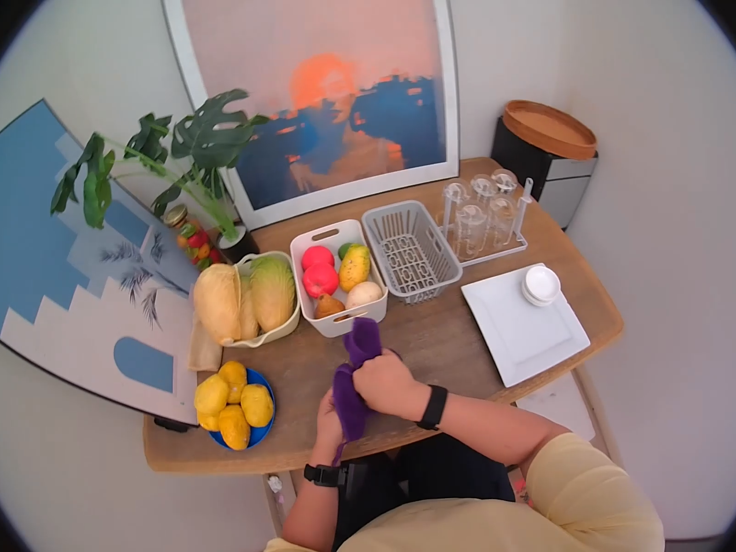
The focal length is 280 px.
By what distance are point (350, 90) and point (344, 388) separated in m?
0.69

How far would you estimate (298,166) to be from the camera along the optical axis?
75.0 cm

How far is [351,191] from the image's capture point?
2.780 feet

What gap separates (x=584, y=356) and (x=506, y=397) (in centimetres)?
23.0

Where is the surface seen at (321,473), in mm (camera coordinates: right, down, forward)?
(-72, 301, 350)

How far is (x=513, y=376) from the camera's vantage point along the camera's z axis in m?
0.48

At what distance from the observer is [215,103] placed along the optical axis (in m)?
0.37

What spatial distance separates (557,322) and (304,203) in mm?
762

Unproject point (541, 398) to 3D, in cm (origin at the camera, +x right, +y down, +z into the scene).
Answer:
(87.9, 61.5, 113.5)

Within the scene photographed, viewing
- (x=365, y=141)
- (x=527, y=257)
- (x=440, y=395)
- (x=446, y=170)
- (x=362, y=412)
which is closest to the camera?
(x=440, y=395)

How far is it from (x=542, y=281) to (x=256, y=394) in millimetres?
649

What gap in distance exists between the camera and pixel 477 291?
0.58 metres

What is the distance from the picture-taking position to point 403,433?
1.508 feet

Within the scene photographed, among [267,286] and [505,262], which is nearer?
[267,286]

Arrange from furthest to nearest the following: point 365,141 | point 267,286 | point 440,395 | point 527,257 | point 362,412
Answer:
point 365,141
point 527,257
point 267,286
point 362,412
point 440,395

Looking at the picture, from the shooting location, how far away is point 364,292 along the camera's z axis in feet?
1.85

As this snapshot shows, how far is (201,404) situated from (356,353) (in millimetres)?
332

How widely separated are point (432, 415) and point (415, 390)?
0.04 metres

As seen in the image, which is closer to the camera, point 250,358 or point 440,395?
point 440,395

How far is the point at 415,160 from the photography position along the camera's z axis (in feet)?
2.67

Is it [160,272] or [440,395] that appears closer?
[440,395]

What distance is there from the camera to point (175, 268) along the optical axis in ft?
2.15

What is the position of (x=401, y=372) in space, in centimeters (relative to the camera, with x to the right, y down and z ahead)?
(4.4, 12.9, 35.9)
